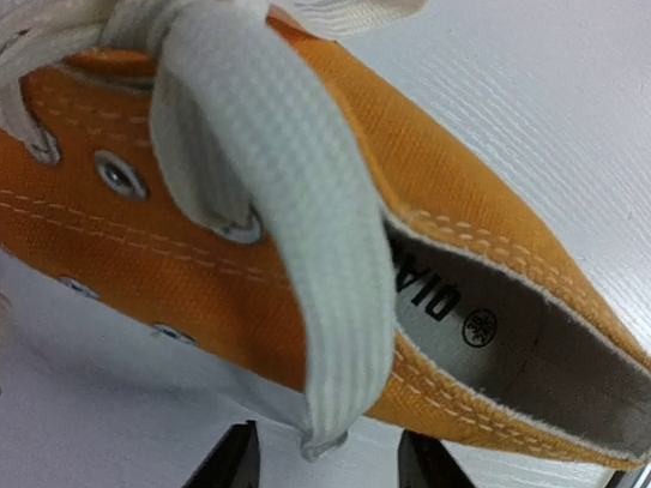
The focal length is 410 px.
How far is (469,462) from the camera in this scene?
0.133 metres

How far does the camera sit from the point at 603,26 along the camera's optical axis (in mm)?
131

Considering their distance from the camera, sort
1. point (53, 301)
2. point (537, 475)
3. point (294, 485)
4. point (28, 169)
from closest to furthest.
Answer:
point (28, 169) < point (53, 301) < point (294, 485) < point (537, 475)

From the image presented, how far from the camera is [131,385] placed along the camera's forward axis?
0.342ft

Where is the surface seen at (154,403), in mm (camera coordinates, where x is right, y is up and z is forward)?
(-50, -47, 106)

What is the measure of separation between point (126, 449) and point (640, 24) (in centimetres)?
27.6

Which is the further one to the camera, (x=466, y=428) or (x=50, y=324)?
(x=50, y=324)

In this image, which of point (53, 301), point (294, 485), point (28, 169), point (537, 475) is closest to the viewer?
point (28, 169)

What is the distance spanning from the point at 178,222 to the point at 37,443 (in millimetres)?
108

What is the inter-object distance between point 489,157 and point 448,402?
0.087 meters

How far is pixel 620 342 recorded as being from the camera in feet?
0.210

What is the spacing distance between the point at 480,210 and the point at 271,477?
0.063 meters

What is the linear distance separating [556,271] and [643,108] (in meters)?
0.141

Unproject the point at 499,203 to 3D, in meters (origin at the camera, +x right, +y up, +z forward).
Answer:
(0.031, 0.007, 0.069)

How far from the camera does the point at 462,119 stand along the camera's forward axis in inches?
4.68

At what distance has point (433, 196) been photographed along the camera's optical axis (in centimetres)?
6.6

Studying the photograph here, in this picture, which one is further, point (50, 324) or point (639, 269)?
point (639, 269)

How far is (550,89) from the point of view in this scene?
0.414 feet

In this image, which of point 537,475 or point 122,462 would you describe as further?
point 537,475

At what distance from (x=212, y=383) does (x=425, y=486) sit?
68 millimetres

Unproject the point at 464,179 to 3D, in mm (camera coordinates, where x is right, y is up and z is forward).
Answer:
(25, 11, 69)

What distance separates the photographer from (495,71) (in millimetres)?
120

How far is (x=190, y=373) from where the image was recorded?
0.354ft
